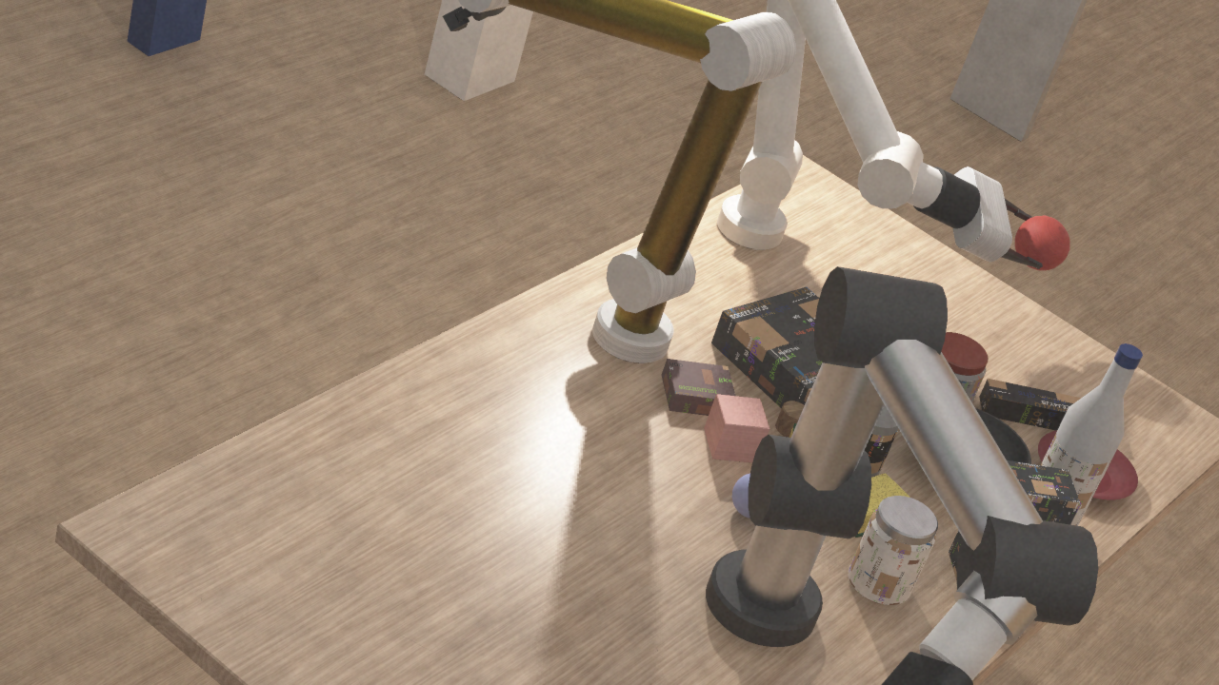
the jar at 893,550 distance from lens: 2.65m
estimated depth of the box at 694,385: 2.92m
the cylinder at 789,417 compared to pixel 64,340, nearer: The cylinder at 789,417
